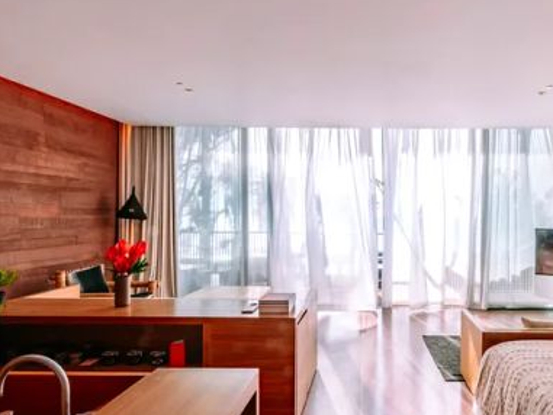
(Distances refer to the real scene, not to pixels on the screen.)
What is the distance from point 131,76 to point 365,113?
2405 mm

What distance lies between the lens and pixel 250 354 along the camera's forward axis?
3.11m

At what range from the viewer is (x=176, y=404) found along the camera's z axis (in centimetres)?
163

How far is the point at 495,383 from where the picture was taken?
2.73 meters

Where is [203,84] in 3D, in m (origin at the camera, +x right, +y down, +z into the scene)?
(-0.62, -1.10, 4.78)

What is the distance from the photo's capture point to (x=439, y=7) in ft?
9.14

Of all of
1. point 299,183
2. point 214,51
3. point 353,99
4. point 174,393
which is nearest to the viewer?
point 174,393

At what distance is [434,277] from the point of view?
265 inches

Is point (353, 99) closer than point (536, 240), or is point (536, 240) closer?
point (353, 99)

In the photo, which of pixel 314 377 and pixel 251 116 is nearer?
pixel 314 377

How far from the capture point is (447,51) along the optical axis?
11.4 ft

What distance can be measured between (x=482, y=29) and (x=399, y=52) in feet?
2.18

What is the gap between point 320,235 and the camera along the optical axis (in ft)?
22.5

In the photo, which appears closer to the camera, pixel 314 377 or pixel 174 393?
pixel 174 393

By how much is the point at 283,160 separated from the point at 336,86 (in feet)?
8.16

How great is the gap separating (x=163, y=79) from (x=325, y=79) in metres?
1.42

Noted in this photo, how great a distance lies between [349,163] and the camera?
686 cm

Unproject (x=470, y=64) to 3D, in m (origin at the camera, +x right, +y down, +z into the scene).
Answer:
(1.50, -1.10, 3.73)

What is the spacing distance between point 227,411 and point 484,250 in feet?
19.0

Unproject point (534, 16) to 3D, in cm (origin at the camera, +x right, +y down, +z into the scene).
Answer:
(152, -113, 280)

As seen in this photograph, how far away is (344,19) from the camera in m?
3.06

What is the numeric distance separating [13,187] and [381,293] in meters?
4.42

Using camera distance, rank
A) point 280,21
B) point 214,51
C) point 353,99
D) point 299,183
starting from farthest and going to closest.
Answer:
point 299,183, point 353,99, point 214,51, point 280,21
